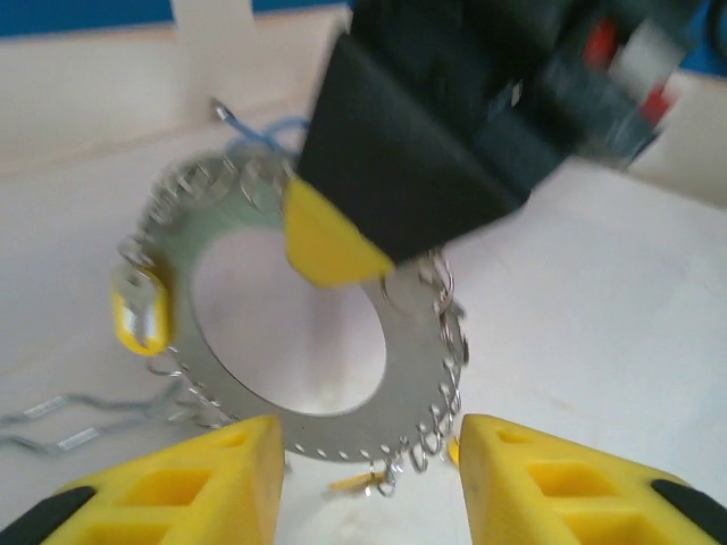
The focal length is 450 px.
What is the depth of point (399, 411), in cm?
16.9
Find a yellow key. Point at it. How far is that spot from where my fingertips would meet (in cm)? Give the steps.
Where the fingertips would meet: at (371, 438), depth: about 9.4 cm
Yellow key: at (140, 300), depth: about 17.5 cm
Forward = object depth - fingertip depth = 17.5 - 9.4 = 8.1 cm
Right of the fingertips: about -9.0 cm
Down from the fingertips: about -2.4 cm
Distance = sqrt(forward^2 + right^2 + down^2) = sqrt(8.1^2 + (-9.0)^2 + (-2.4)^2) = 12.3 cm
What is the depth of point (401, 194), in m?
0.101
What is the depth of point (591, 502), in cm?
6.0
